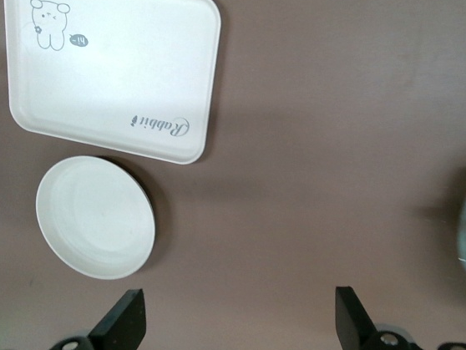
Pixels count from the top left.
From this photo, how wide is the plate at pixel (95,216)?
19.7 cm
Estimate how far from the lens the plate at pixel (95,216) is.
50.8 cm
